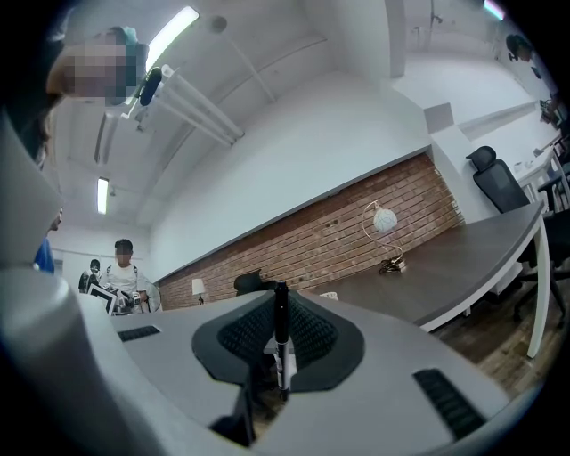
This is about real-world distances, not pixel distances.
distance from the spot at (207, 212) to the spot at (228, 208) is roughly 0.5m
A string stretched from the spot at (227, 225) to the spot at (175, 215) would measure 1.7m.
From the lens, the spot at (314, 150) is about 1.1m away.
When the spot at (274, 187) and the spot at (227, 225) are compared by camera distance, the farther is the spot at (227, 225).
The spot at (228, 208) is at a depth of 1.5m.
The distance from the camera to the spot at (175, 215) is 2.2m.
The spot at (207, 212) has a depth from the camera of 1.7m.
